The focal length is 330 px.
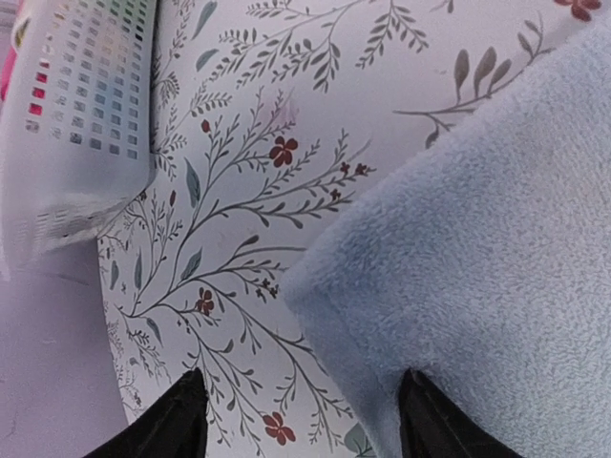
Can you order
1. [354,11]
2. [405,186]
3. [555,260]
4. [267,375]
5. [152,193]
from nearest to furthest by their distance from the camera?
[555,260]
[405,186]
[354,11]
[267,375]
[152,193]

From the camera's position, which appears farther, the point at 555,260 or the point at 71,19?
the point at 71,19

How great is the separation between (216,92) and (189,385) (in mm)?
148

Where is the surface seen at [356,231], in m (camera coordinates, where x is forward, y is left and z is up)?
(0.101, -0.017, -0.002)

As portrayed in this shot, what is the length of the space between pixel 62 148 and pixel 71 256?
24.8 cm

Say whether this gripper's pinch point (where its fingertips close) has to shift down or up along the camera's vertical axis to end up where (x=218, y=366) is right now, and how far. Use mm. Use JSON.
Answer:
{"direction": "down", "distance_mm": 24}

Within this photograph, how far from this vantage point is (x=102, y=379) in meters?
0.309

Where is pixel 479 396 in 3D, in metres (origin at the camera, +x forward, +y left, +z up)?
(0.080, -0.054, -0.052)

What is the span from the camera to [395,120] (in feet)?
0.338

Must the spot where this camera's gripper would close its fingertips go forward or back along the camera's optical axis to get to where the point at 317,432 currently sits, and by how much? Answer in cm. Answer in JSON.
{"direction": "forward", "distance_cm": 2.5}

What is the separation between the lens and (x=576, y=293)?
6.5 cm

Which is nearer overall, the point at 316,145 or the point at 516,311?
the point at 516,311

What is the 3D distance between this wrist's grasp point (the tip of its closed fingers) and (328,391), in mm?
28

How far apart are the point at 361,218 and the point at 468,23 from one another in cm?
7.7

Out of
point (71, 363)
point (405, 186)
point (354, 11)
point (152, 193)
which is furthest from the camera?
point (71, 363)

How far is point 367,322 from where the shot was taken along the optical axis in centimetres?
10.1

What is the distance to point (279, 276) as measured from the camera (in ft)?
0.437

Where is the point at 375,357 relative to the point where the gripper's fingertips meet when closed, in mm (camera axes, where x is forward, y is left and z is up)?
(6, -24, 8)

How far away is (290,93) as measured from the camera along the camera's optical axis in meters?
0.133

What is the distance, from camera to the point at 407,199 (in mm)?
92

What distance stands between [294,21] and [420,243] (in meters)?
0.116

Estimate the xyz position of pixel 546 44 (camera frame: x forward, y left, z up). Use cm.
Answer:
(7.0, -7.5, 5.5)

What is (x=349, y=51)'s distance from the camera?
11.4 cm

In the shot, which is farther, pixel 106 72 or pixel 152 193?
pixel 152 193

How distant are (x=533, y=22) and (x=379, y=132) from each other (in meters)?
0.067

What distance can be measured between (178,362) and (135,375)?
0.302 feet

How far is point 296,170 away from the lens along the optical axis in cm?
12.9
